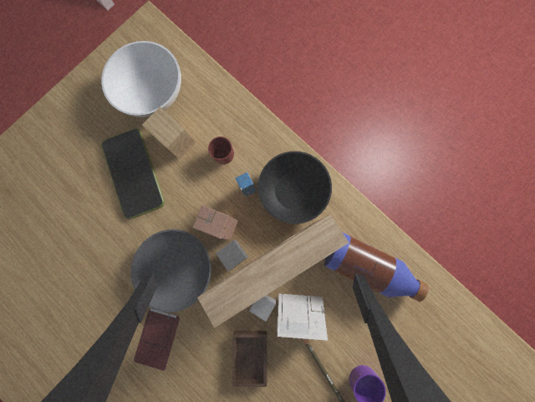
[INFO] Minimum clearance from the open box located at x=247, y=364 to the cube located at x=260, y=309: 22 mm
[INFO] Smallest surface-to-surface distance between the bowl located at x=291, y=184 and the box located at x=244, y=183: 5 mm
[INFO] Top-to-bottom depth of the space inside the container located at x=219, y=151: 33 mm
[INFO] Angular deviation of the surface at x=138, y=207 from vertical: 90°
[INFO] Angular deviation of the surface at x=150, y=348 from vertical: 90°
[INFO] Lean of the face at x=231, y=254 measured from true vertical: 90°
